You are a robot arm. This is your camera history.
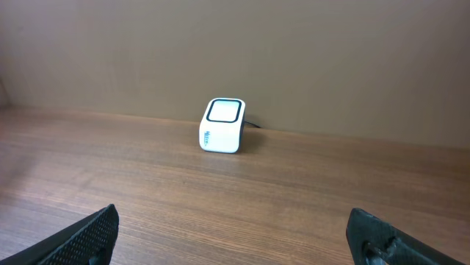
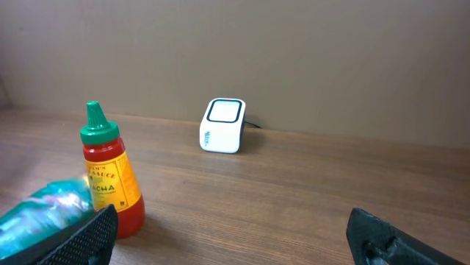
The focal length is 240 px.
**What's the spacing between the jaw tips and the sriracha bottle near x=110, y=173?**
0.231 m.

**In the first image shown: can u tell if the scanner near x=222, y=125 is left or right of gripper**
Left.

